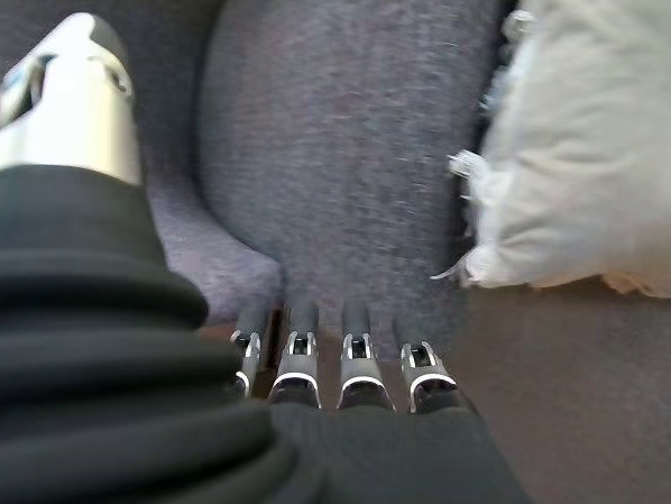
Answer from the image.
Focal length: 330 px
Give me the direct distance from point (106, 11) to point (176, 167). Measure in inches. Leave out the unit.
10.2
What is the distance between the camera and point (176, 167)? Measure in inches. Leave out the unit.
24.0
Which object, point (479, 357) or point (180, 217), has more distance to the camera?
point (479, 357)
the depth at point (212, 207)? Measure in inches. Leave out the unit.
22.1
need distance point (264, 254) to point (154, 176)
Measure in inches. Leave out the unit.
11.4
